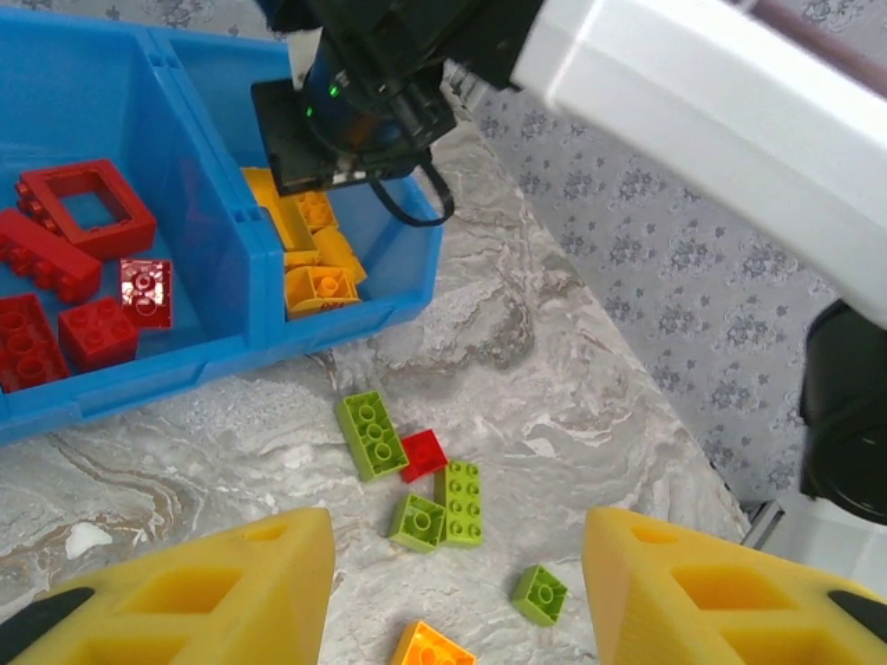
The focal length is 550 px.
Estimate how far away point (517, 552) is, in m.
0.45
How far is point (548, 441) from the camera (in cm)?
52.7
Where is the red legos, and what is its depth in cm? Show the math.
Pixel: (63, 297)
Edge pixels: (33, 279), (58, 237)
Span in pixels = sqrt((58 - 33)**2 + (279 - 237)**2) = 49 px
True span ~ 3.1 cm
Depth = focal length * true span / span in pixels = 550 * 3.1 / 49 = 34.8 cm
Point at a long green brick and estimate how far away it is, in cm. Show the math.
Pixel: (370, 434)
Edge pixels: (355, 395), (386, 474)
Span in pixels = sqrt((386 - 355)**2 + (474 - 395)**2) = 85 px
True span ~ 6.6 cm
Depth = focal length * true span / span in pixels = 550 * 6.6 / 85 = 42.7 cm
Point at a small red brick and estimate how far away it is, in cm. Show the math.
Pixel: (423, 452)
Edge pixels: (410, 436), (427, 474)
Span in pixels = sqrt((427 - 410)**2 + (474 - 436)**2) = 42 px
True span ~ 3.2 cm
Depth = focal length * true span / span in pixels = 550 * 3.2 / 42 = 41.9 cm
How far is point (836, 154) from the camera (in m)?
0.18
